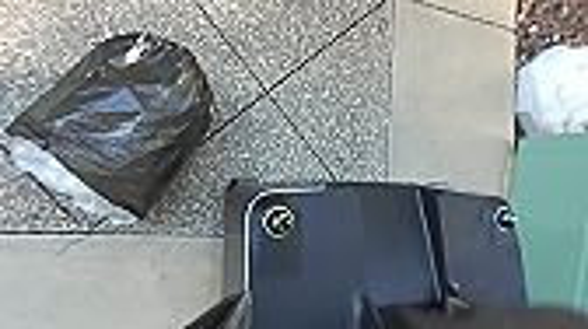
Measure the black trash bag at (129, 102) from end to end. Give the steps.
True size ≈ 30.0 cm
Opposite edges: (74, 174), (173, 47)
Size in pixels = √((173 - 74)² + (174 - 47)²) = 161 px
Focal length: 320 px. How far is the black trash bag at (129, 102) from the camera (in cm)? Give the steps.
Distance from the camera = focal length × true size / size in pixels = 320 × 30.0 / 161 = 59.6 cm
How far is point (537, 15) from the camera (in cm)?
141.0
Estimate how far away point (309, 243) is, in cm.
59.6
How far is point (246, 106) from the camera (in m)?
0.86
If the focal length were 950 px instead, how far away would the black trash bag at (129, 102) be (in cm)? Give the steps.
Distance from the camera = focal length × true size / size in pixels = 950 × 30.0 / 161 = 177.0 cm
